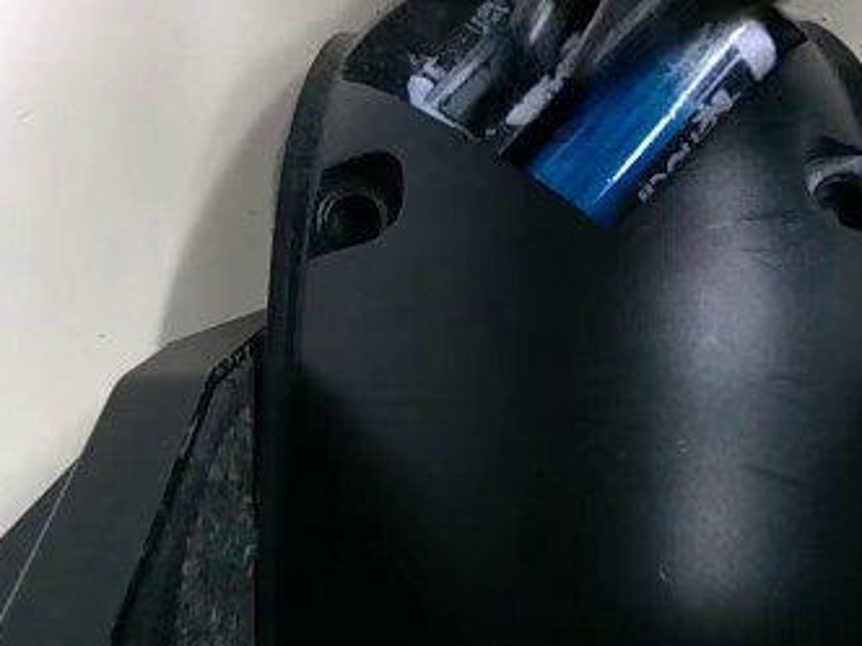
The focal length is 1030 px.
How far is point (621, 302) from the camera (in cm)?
8.4
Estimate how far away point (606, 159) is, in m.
0.086
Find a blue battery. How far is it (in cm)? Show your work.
Location: (637, 125)
Opposite edges: (569, 198), (738, 18)
Size in the image = sqrt((738 - 569)^2 + (198 - 18)^2) = 247 px
Real size: about 2.1 cm
Distance from the camera = focal length * real size / size in the image = 1030 * 2.1 / 247 = 8.8 cm
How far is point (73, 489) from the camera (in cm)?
6.8
